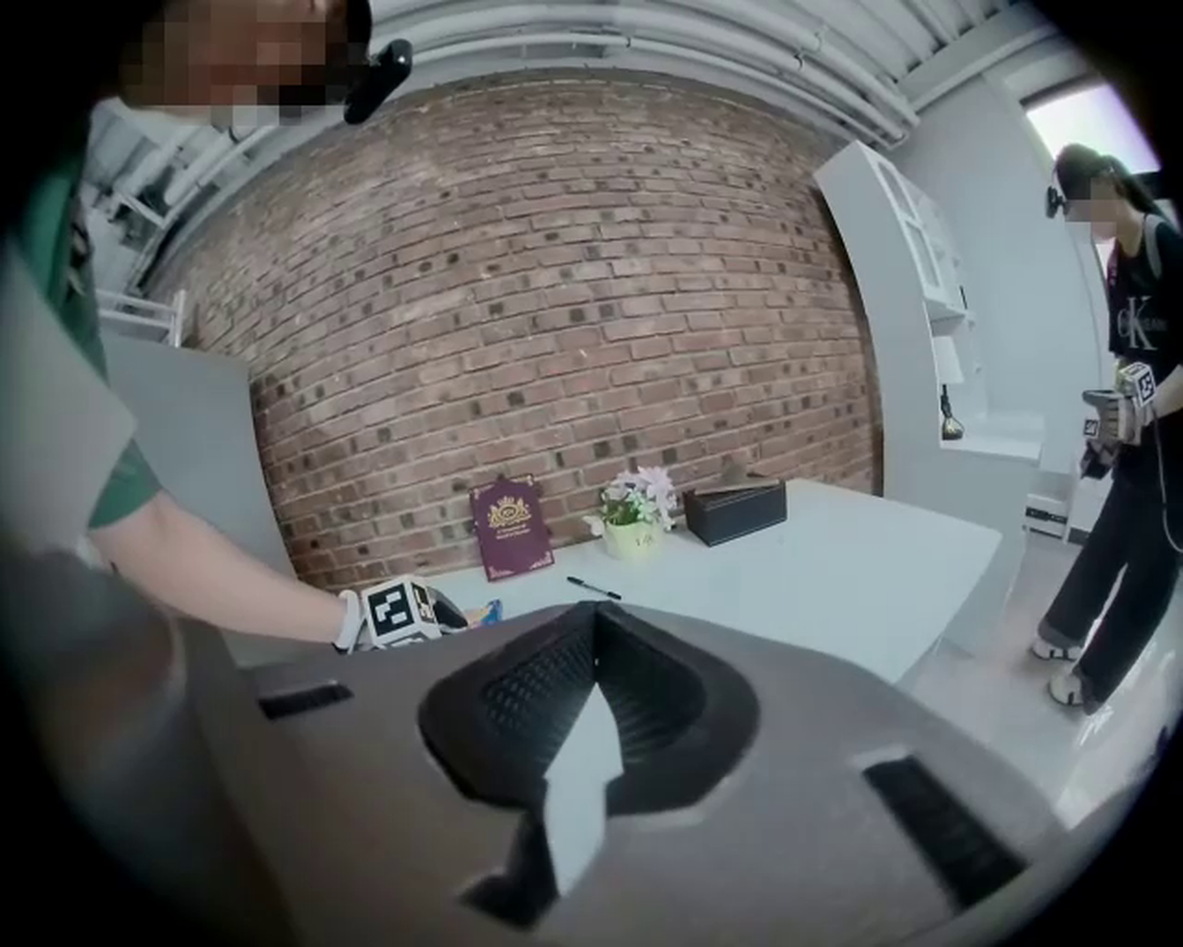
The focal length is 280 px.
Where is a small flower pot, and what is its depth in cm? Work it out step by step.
Pixel: (634, 541)
Endpoints: (605, 541), (658, 541)
Apparent size = 658 - 605 = 53 px
Actual size: about 11.7 cm
Distance = focal length * actual size / apparent size = 280 * 11.7 / 53 = 61.8 cm
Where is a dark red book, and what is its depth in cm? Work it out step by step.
Pixel: (507, 511)
Endpoints: (499, 482), (521, 571)
Apparent size = sqrt((521 - 499)^2 + (571 - 482)^2) = 92 px
Actual size: about 21.1 cm
Distance = focal length * actual size / apparent size = 280 * 21.1 / 92 = 64.2 cm
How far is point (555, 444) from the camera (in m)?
0.691
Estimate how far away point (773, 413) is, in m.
0.781
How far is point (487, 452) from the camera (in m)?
0.666
